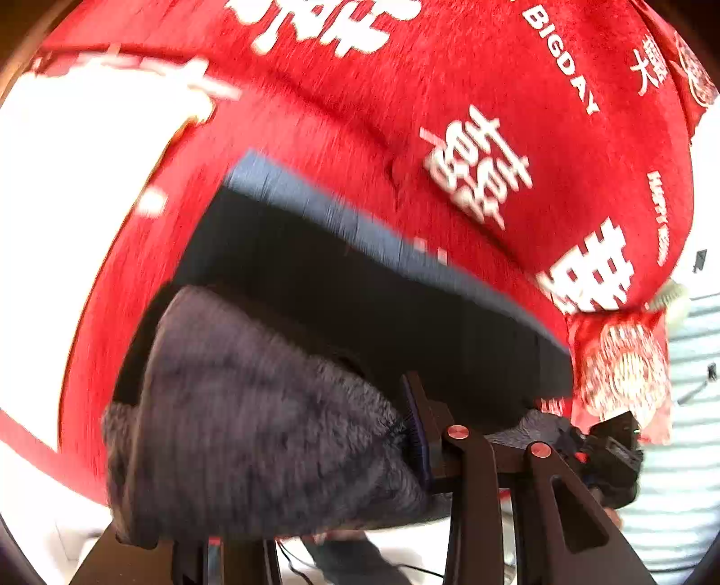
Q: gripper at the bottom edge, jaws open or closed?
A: Open
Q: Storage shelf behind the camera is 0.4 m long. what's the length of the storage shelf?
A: 0.4 m
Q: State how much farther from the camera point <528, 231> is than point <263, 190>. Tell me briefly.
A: With point <263, 190> set to zero depth, point <528, 231> sits at 5.8 in.
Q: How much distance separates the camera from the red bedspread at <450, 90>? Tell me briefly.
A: The red bedspread at <450, 90> is at a depth of 9.4 in.
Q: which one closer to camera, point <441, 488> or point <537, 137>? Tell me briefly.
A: Comparing how far point <441, 488> and point <537, 137> are from the camera, the nearer is point <441, 488>.
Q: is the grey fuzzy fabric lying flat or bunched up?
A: The grey fuzzy fabric is bunched up.
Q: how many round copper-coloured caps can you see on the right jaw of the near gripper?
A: There are two copper-coloured caps.
